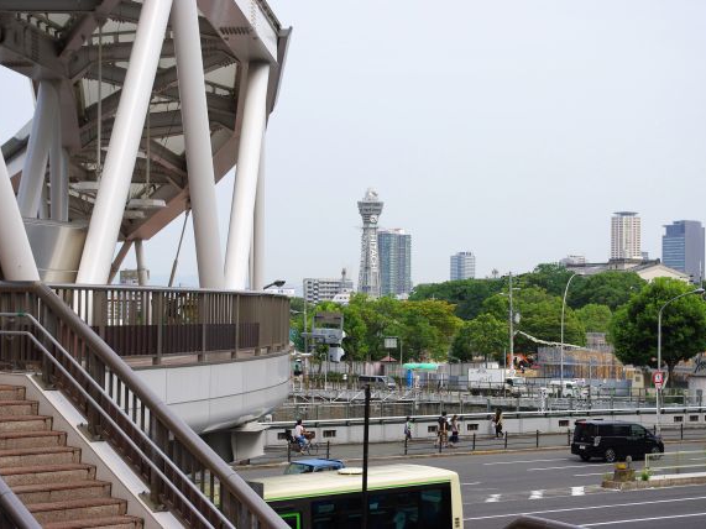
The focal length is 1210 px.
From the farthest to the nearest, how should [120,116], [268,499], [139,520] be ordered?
1. [268,499]
2. [120,116]
3. [139,520]

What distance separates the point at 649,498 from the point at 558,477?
461cm

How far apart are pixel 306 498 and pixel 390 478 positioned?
5.96 feet

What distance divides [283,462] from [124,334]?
27553mm

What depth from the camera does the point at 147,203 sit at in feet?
93.9

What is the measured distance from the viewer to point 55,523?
9335 millimetres

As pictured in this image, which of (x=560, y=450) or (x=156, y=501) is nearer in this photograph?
(x=156, y=501)

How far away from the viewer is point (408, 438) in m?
47.9

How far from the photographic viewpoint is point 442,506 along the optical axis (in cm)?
2214

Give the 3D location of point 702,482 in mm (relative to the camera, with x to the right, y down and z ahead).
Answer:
(11266, 7027, 38671)

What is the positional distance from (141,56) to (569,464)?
3069 centimetres

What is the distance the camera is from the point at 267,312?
769 inches

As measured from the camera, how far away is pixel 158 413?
10483 mm

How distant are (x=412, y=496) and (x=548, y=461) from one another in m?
22.8

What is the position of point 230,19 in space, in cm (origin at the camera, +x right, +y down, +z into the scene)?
(-201, -403, 1984)

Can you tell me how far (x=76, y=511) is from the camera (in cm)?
964

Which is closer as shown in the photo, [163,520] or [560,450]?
[163,520]

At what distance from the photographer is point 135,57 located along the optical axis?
1560 cm

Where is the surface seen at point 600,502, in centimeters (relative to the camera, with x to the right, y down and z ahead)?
(665, 640, 3235)

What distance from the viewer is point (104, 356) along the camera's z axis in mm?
10944

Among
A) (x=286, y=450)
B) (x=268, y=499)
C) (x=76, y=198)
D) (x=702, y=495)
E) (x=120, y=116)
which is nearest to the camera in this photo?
(x=120, y=116)

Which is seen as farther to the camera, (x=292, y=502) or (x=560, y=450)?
(x=560, y=450)

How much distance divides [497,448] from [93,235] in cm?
3492
